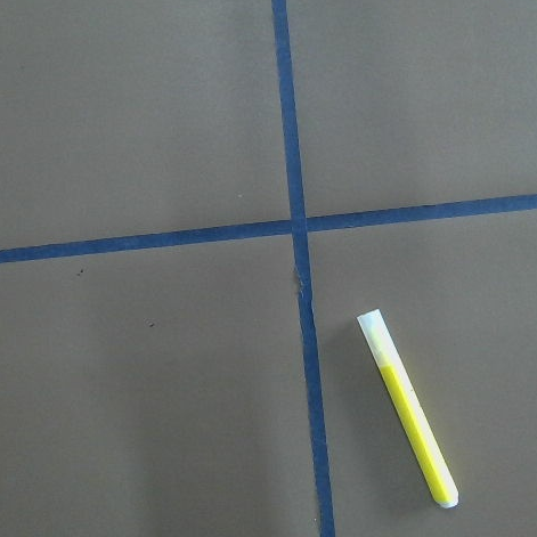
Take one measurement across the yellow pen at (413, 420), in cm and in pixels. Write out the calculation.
Physical span ≈ 13.4 cm
Endpoints: (367, 312), (450, 506)
Span in the image = sqrt((450 - 367)^2 + (506 - 312)^2) = 211 px
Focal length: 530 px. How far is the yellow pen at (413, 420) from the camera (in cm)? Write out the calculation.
Distance = focal length * physical span / span in the image = 530 * 13.4 / 211 = 33.7 cm
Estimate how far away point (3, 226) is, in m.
0.388
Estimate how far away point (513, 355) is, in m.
0.347
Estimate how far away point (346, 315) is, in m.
0.360
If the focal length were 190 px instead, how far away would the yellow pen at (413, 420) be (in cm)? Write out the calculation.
Distance = focal length * physical span / span in the image = 190 * 13.4 / 211 = 12.1 cm
